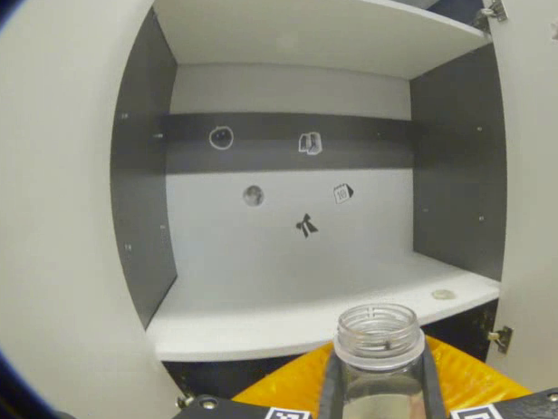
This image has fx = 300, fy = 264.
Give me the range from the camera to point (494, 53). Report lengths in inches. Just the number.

11.7

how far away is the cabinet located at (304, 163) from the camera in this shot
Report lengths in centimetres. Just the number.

55.4

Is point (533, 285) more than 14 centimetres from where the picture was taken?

yes

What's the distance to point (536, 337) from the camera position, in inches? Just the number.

9.8

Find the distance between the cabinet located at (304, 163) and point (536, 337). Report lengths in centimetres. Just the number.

53.0

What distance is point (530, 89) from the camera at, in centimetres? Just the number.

24.2

